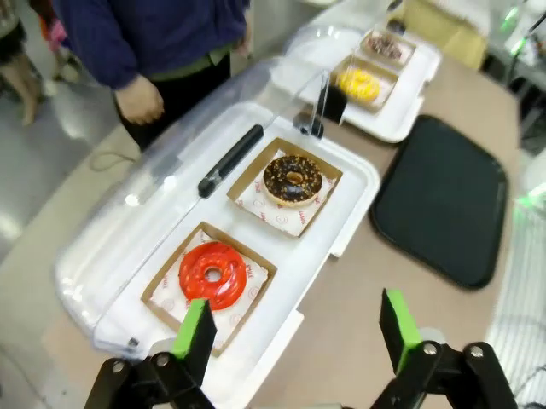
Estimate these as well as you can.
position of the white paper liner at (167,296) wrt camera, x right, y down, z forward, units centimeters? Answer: (-14.7, 12.1, 40.3)
